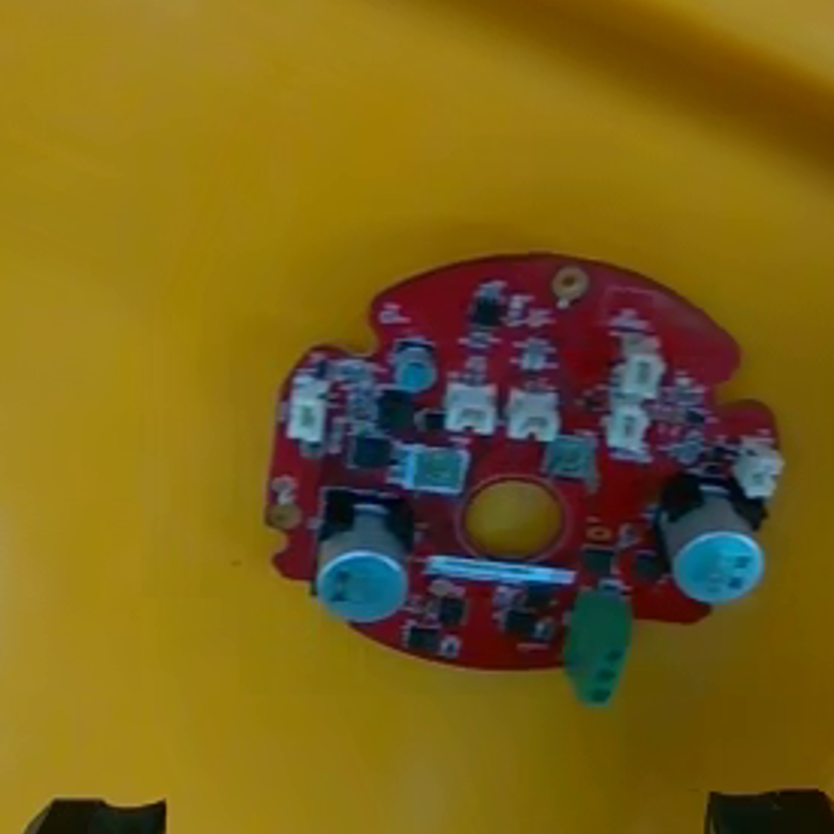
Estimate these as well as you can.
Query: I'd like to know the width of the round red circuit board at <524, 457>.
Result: Looks like 3.5 in.
